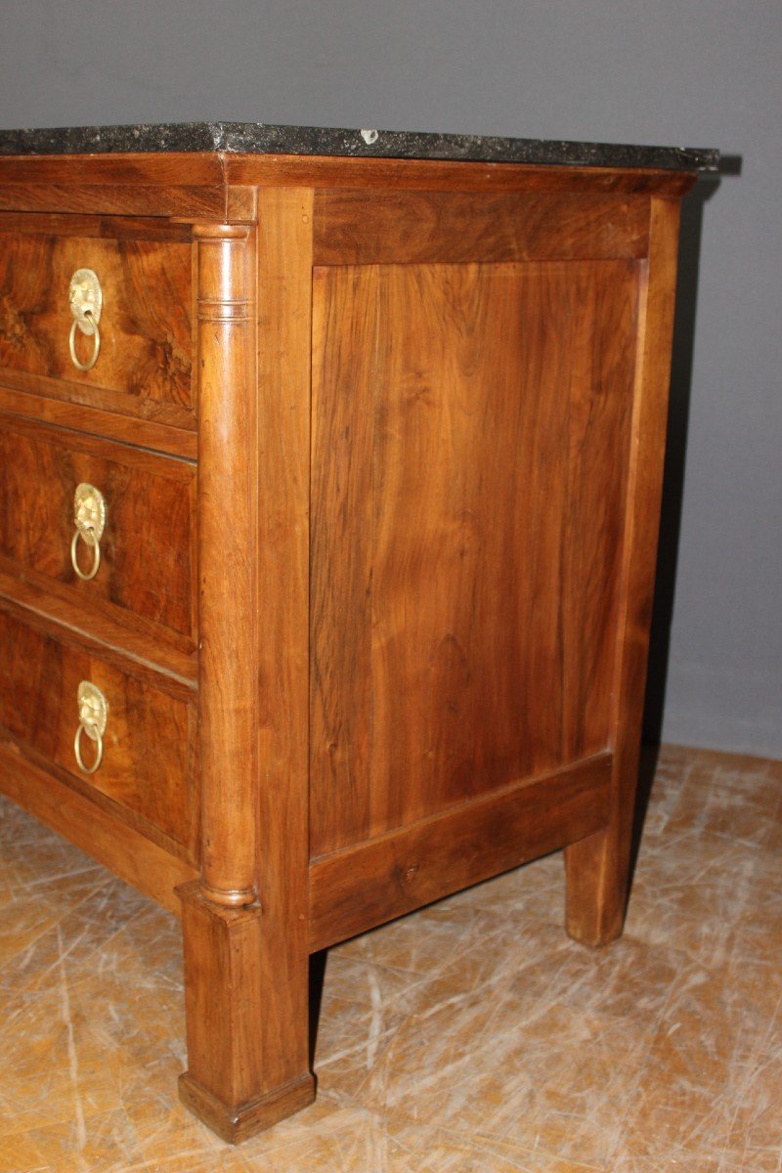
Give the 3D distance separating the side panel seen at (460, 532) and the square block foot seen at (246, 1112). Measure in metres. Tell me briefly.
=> Straight line: 0.61 m.
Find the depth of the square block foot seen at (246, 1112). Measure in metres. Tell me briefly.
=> I'd say 2.13 m.
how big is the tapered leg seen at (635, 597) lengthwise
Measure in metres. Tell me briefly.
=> Roughly 0.82 m.
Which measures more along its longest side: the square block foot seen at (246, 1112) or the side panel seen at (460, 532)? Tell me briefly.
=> the side panel
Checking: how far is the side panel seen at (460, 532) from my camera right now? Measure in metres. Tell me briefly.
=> The side panel seen at (460, 532) sits about 2.21 m away.
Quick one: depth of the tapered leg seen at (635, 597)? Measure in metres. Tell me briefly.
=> Close to 2.41 m.
